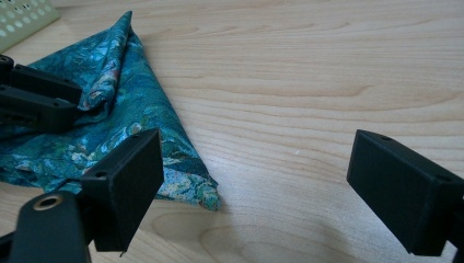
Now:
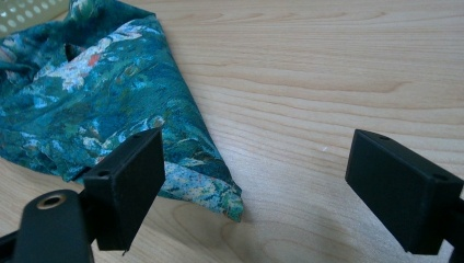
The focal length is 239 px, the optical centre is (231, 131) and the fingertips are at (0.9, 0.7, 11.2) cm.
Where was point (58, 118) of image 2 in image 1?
[48, 139]
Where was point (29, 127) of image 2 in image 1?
[20, 149]
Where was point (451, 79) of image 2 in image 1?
[408, 82]
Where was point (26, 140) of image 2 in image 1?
[19, 162]
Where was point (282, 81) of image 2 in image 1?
[256, 90]
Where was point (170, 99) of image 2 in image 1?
[147, 106]
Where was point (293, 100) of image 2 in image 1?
[267, 107]
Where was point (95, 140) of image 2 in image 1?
[82, 155]
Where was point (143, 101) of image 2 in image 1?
[123, 112]
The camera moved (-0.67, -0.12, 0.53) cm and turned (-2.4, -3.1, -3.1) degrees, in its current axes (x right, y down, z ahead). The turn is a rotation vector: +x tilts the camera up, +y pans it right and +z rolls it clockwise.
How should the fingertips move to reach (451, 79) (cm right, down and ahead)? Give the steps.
In image 1: (408, 82)
Lens distortion: small
With the camera's turn undone = (408, 82) rotated by (2.4, 3.1, 3.1) degrees = (433, 80)
Parallax in x = 433 - 451 = -18 px
Pixels from centre = 433 - 231 = 202 px
Depth = (focal length * move right - pixels from centre * move ahead) / parallax = (239 * (-0.67) - 202 * 0.53) / (-18) = (-160.13 - 107.06) / (-18) = -267.19 / (-18) = 14.8 cm
Right of the camera: about 13.8 cm
Down from the camera: about -3.2 cm
From the fingertips = (right, down, depth) - fingertips = (13.8, -3.2, 14.8) - (0.9, 0.7, 11.2) = (12.9, -3.9, 3.6) cm
Is that point where the fingertips would close? no
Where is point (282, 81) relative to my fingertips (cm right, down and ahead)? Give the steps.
In image 1: (256, 90)
Lens distortion: small
With the camera's turn undone = (256, 90) rotated by (2.4, 3.1, 3.1) degrees = (272, 81)
Parallax in x = 272 - 282 = -10 px
Pixels from centre = 272 - 231 = 41 px
Depth = (focal length * move right - pixels from centre * move ahead) / parallax = (239 * (-0.67) - 41 * 0.53) / (-10) = (-160.13 - 21.73) / (-10) = -181.86 / (-10) = 18.2 cm
Right of the camera = (x - centre x) * depth / focal length = (282 - 231) * 18.2 / 239 = 3.9 cm
Down from the camera = (y - centre y) * depth / focal length = (81 - 131) * 18.2 / 239 = -3.8 cm
From the fingertips = (right, down, depth) - fingertips = (3.9, -3.8, 18.2) - (0.9, 0.7, 11.2) = (3.0, -4.5, 7.0) cm
Is that point where the fingertips would close? no
